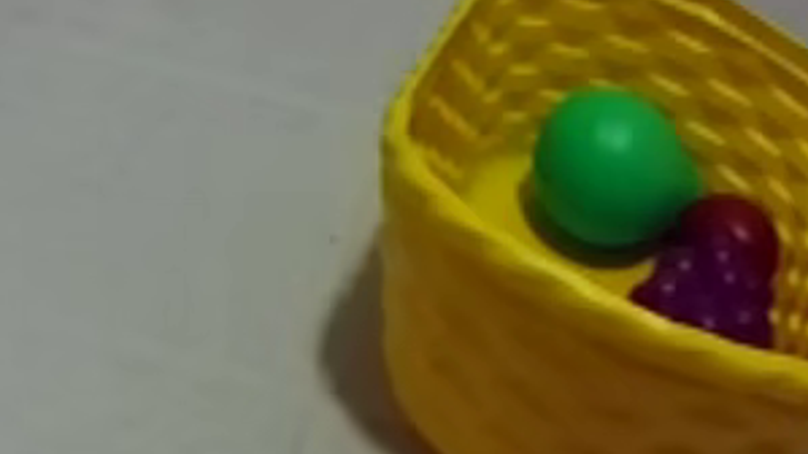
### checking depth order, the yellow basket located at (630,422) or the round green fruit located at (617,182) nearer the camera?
The yellow basket is closest.

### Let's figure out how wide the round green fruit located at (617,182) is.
Around 6.7 cm, I'd say.

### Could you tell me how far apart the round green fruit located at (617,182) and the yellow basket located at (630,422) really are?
Approximately 15.6 cm.

